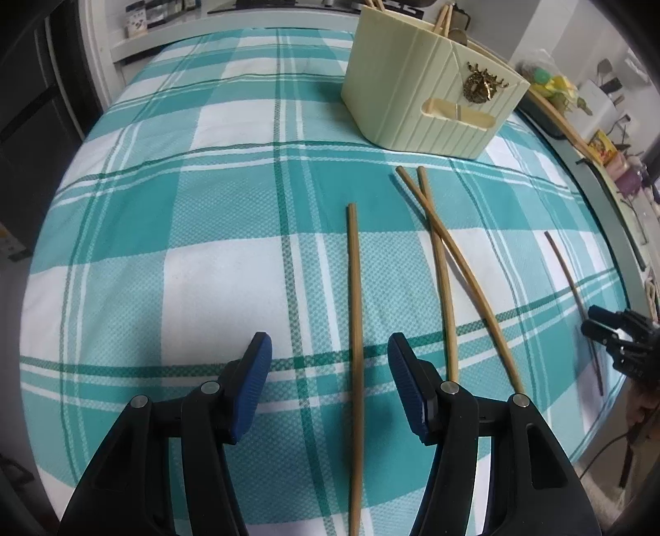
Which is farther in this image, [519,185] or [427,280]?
[519,185]

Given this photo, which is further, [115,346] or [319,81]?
[319,81]

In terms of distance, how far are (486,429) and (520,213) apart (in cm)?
25.7

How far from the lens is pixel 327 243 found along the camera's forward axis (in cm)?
16.2

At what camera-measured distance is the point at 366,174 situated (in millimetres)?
194

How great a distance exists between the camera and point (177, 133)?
18.7 cm

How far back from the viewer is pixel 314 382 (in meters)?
0.126

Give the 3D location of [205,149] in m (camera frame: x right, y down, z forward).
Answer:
(-0.105, -0.105, 0.182)

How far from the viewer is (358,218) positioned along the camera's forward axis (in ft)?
0.572

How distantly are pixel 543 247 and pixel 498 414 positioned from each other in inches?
9.68

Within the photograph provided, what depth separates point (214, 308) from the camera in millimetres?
133

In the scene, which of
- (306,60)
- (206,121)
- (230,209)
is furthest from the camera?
(306,60)

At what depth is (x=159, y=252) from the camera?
14.0cm

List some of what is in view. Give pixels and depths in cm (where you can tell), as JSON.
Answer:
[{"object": "checked teal cloth", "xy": [206, 247], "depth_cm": 14.7}, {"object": "tan chopstick", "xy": [354, 330], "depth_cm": 14.0}, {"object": "darker brown chopstick", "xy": [569, 280]}, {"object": "cream utensil holder", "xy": [412, 95], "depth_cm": 15.8}]

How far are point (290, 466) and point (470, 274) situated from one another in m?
0.168

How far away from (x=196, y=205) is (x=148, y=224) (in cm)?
4.0

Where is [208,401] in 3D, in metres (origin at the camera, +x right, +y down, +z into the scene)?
(-0.039, 0.042, 0.068)

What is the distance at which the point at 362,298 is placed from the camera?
0.151 metres
